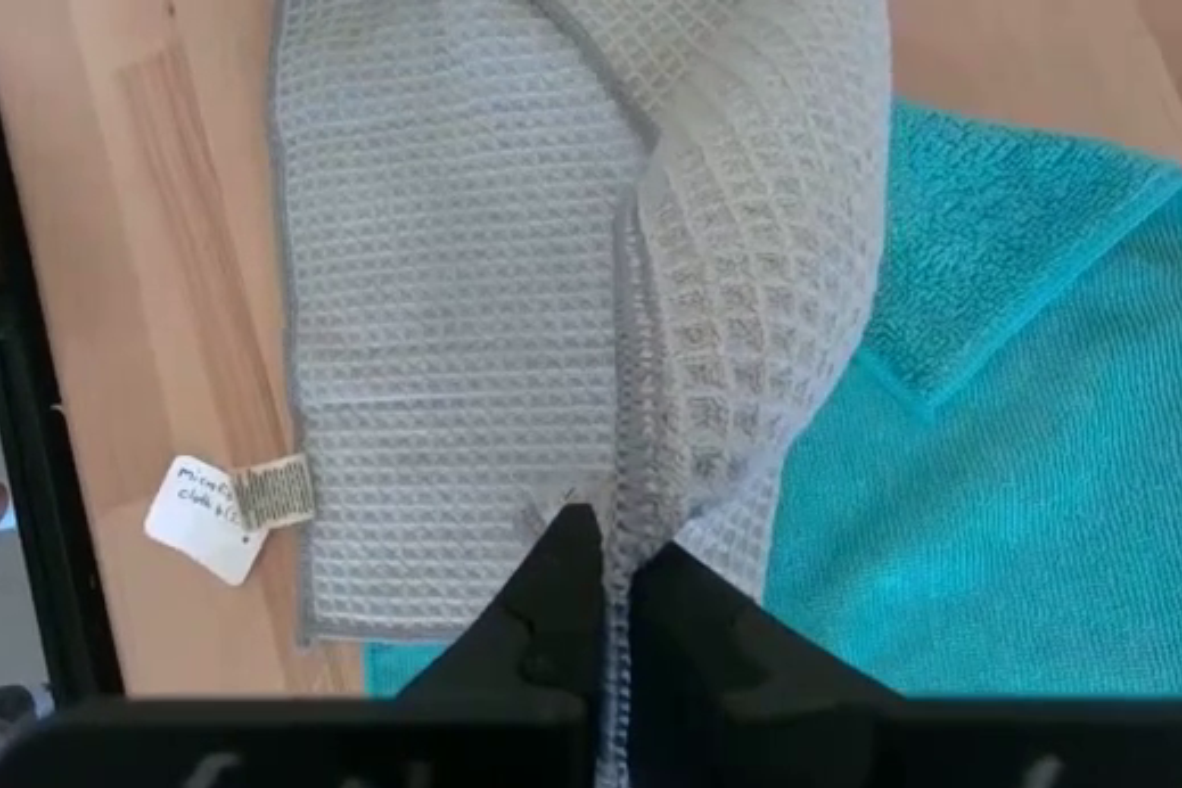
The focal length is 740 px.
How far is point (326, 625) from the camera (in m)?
0.269
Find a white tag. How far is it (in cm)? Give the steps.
Position in the image: (194, 524)
Endpoints: (189, 554), (230, 483)
Size in the image = √((230 - 189)² + (554 - 483)²) = 82 px
Actual size ≈ 3.2 cm
Depth = focal length · actual size / size in the image = 740 · 3.2 / 82 = 28.9 cm
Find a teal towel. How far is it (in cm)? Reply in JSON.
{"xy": [1021, 554], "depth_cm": 23.3}
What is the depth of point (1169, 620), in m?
0.223
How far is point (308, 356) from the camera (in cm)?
27.9
